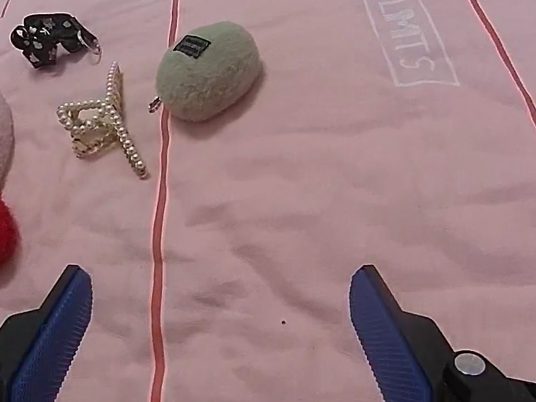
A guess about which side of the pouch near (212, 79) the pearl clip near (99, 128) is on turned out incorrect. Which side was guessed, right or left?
Right.

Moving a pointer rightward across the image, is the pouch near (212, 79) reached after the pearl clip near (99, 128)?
Yes.

